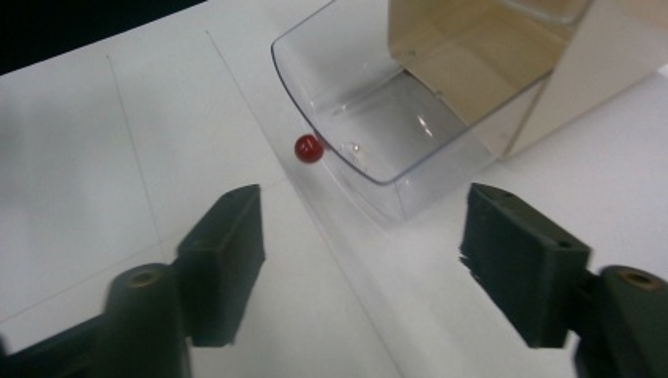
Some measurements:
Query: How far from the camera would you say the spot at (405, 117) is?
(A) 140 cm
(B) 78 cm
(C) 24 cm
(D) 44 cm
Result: (C) 24 cm
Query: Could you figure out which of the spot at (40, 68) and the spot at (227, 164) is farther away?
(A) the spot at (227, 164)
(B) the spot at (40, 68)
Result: (B) the spot at (40, 68)
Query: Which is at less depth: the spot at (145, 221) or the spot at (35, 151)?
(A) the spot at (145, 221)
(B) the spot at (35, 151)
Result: (A) the spot at (145, 221)
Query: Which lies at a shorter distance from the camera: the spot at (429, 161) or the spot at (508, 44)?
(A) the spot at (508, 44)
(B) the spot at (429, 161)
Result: (B) the spot at (429, 161)
